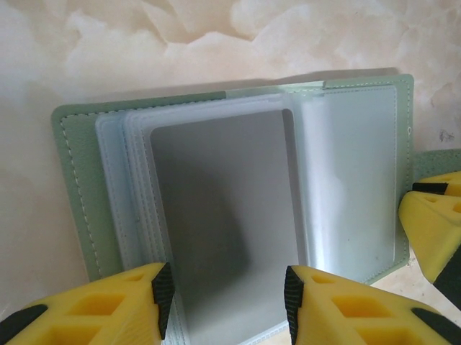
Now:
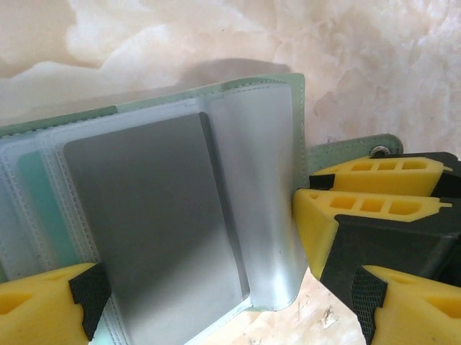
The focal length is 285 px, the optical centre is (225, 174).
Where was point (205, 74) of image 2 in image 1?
[336, 54]
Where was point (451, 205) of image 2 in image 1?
out of view
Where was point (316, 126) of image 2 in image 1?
[431, 118]
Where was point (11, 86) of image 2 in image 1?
[187, 51]
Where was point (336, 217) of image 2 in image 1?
moved
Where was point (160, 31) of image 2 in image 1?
[303, 11]
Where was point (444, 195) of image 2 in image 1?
out of view
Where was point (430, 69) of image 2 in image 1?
out of view
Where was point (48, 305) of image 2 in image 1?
on the gripper
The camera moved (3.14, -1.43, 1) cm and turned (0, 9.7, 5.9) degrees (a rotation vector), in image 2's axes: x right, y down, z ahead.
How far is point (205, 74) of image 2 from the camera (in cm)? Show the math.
Same point in image 1: (336, 54)
Lens distortion: small
With the camera's turn undone = (336, 54) rotated by (0, -9.7, -5.9) degrees = (271, 52)
Disparity in x = 271 - 205 = 66 px
Pixels from centre = 271 - 225 = 46 px
Depth = (focal length * move right - pixels from centre * move ahead) / disparity = (285 * 3.14 - 46 * 1) / 66 = (894.9 - 46) / 66 = 848.9 / 66 = 12.9 cm
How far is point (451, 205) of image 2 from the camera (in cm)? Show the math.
Same point in image 1: out of view, so can't triangulate
Estimated depth ~ 10.1 cm
